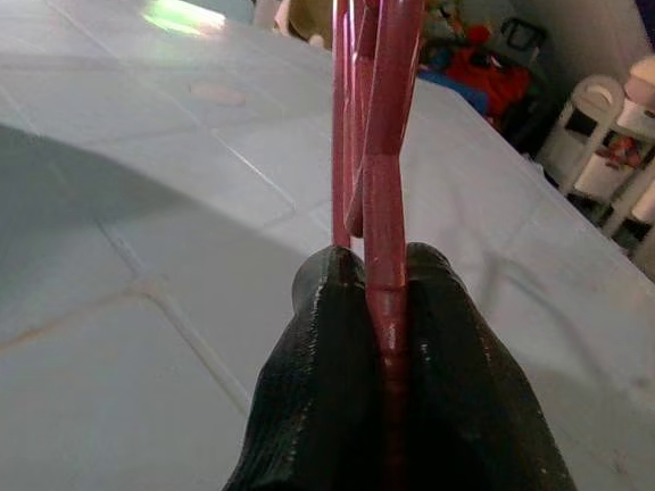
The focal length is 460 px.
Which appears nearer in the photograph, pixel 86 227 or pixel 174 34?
pixel 86 227

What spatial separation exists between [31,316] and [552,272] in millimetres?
321

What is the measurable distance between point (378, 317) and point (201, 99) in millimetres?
339

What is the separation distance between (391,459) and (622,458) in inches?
8.09

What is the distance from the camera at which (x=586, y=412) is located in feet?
0.746

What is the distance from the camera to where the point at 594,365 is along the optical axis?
26.2 cm

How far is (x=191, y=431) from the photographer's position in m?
0.138

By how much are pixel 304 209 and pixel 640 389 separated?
0.219 m

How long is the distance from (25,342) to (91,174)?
0.358 ft

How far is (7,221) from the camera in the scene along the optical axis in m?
0.182

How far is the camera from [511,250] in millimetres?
343

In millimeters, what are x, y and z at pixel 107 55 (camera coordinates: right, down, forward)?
(-182, -158, 377)

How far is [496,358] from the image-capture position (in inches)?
2.43

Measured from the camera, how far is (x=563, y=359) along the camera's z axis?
0.831ft

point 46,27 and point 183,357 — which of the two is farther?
point 46,27

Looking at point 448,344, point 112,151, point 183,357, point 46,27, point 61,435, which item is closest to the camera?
point 448,344

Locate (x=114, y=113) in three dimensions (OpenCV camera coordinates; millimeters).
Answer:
(-136, -84, 291)

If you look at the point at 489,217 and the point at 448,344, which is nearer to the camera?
the point at 448,344

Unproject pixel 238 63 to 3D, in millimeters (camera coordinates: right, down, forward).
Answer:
(-96, -196, 488)

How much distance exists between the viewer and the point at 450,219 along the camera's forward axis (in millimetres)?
350

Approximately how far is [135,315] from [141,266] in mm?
27

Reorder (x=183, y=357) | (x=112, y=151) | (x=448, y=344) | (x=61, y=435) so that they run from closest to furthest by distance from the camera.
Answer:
(x=448, y=344), (x=61, y=435), (x=183, y=357), (x=112, y=151)

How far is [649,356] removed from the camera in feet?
0.970
